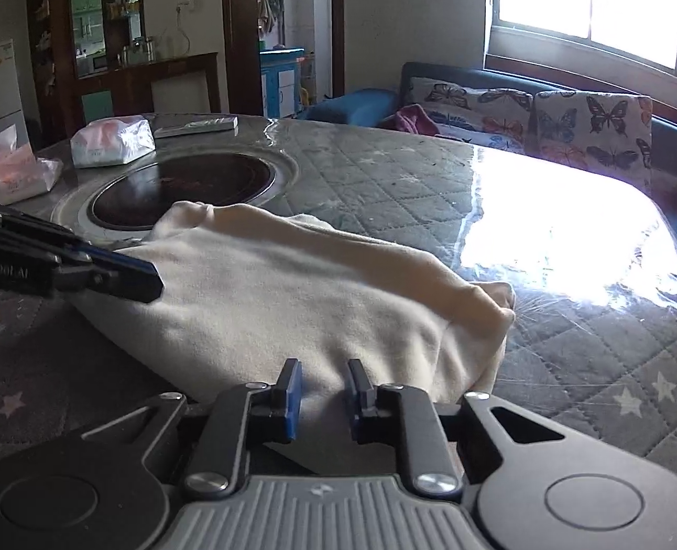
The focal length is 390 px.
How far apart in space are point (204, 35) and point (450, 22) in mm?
1646

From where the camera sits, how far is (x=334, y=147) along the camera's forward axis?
0.538 metres

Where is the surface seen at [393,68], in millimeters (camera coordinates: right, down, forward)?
(304, -1106, 1875)

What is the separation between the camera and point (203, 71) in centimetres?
230.6

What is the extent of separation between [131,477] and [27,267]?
0.434ft

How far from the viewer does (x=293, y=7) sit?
11.905 ft

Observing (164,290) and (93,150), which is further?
(93,150)

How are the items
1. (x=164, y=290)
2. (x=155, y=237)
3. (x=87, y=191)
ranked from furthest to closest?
(x=87, y=191) > (x=155, y=237) > (x=164, y=290)

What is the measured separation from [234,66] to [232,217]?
8.203 ft

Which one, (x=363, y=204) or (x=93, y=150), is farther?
(x=93, y=150)

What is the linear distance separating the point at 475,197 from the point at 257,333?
0.297 m

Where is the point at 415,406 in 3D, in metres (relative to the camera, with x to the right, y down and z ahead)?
(0.018, 0.031, 0.087)

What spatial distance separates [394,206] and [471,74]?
1664 millimetres

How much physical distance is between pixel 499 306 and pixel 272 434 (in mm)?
156

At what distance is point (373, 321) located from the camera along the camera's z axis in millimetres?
198

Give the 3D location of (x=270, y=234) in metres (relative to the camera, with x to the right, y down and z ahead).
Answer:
(-0.049, -0.029, 0.277)

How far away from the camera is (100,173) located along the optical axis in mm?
488

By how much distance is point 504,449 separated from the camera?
0.062m

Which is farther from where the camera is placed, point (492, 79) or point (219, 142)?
point (492, 79)

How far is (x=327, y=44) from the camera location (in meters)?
3.989

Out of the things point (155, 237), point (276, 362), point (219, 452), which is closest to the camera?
point (219, 452)

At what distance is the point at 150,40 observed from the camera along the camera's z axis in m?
2.174

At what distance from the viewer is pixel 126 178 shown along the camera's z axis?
0.470 metres
